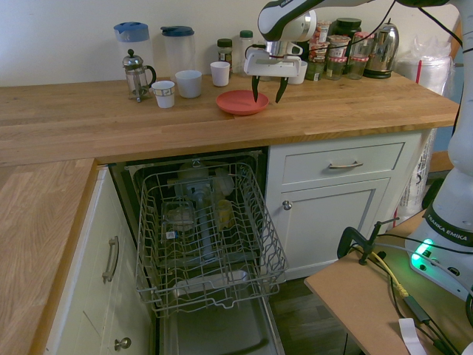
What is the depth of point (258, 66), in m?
0.978
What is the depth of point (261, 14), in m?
0.805
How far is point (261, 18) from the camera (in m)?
0.804
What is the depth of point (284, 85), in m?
1.046
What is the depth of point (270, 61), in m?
0.980
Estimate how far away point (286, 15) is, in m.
0.743
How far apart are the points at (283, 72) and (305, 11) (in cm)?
29.6
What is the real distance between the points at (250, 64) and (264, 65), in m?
0.047
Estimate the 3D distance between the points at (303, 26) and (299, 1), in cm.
12.2
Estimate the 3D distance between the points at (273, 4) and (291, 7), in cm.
7.1
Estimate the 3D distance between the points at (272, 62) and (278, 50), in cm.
5.2
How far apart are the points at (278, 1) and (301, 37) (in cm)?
13.3
